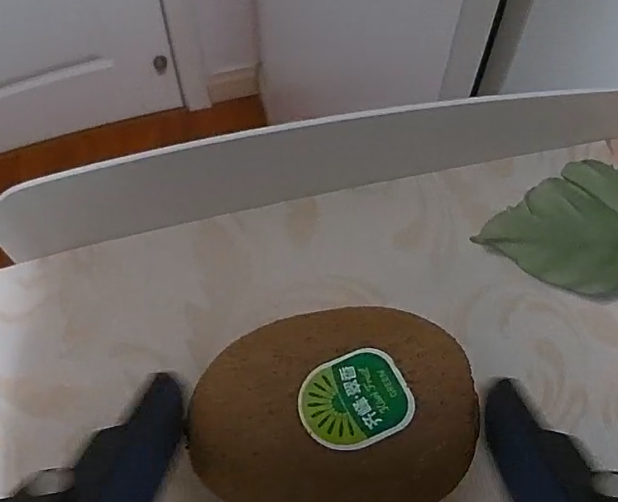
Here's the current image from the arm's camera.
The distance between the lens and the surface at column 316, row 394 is 92 millimetres.
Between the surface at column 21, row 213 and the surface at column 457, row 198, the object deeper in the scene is the surface at column 457, row 198.
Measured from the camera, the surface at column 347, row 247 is 144 millimetres away.
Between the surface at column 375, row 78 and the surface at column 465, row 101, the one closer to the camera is the surface at column 465, row 101.
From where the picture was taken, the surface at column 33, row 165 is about 1116 millimetres away.
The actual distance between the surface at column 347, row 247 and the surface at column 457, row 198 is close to 38 millimetres.
